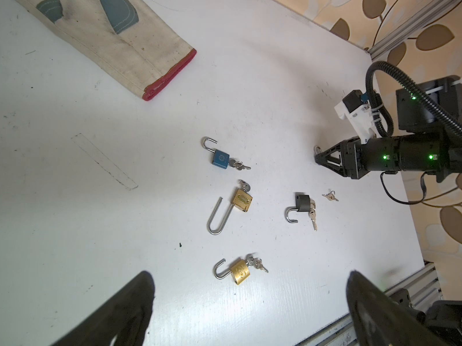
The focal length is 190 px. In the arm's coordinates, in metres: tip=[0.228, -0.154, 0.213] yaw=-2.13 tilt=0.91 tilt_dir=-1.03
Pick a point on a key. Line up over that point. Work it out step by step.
Key: at (312, 202)
Where the gripper would land: (172, 257)
Error right in the picture ≈ 0.261 m
Error up in the picture ≈ 0.089 m
Picture right, in the arm's axes = (cos(yaw), sin(yaw)) = (cos(-2.13), sin(-2.13)) = (-0.531, -0.848)
Picture up, in the arm's axes = (-sin(yaw), cos(yaw)) = (0.848, -0.531)
Move = error right × picture right + error up × picture up = 0.261 × (-0.531, -0.848) + 0.089 × (0.848, -0.531) = (-0.063, -0.269) m
Goal = tip + move = (0.228, -0.154) + (-0.063, -0.269) = (0.165, -0.423) m
Length of the move = √((-0.063)² + (-0.269)²) = 0.276 m
Lined up already (within 0.02 m)? 0.276 ≥ 0.02, so no
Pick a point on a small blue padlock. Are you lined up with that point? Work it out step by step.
Small blue padlock: at (220, 156)
Where the gripper would land: (172, 257)
Error right in the picture ≈ 0.053 m
Error up in the picture ≈ 0.141 m
Picture right, in the arm's axes = (cos(yaw), sin(yaw)) = (cos(-2.13), sin(-2.13)) = (-0.531, -0.848)
Picture up, in the arm's axes = (-sin(yaw), cos(yaw)) = (0.848, -0.531)
Move = error right × picture right + error up × picture up = 0.053 × (-0.531, -0.848) + 0.141 × (0.848, -0.531) = (0.091, -0.120) m
Goal = tip + move = (0.228, -0.154) + (0.091, -0.120) = (0.319, -0.274) m
Length of the move = √(0.091² + (-0.120)²) = 0.151 m
Lined up (within 0.02 m)? 0.151 ≥ 0.02, so no
